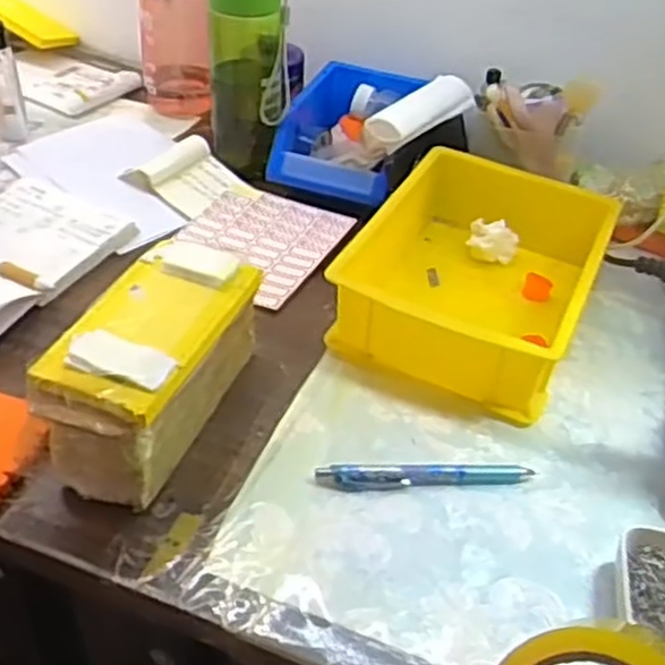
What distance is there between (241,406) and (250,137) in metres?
0.314

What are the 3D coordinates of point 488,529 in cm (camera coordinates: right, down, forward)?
(9.8, 12.3, 52.2)

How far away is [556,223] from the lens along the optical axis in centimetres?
69.6

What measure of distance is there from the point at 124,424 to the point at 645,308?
1.507 feet

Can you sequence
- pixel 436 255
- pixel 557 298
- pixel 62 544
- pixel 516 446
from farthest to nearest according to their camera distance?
pixel 436 255, pixel 557 298, pixel 516 446, pixel 62 544

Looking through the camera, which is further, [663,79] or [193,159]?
[193,159]

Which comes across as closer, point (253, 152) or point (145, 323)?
point (145, 323)

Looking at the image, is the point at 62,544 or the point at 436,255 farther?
the point at 436,255

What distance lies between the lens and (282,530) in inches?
20.21

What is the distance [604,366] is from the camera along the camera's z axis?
0.627 metres

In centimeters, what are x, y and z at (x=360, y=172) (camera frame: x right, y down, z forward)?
(2.6, -14.7, 76.1)

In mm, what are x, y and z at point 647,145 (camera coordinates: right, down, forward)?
(306, -181, 789)

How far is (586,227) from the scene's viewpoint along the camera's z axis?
68.6cm

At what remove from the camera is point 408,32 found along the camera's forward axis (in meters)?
0.836

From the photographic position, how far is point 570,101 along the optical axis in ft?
2.298

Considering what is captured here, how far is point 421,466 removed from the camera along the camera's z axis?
543 mm

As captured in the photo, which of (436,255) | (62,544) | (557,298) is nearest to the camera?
(62,544)

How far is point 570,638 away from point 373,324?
0.921 feet

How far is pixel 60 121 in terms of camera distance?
892 mm

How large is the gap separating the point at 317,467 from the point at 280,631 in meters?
0.113

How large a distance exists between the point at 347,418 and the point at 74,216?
0.323m

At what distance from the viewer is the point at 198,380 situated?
0.537 metres

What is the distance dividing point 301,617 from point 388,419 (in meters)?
0.161
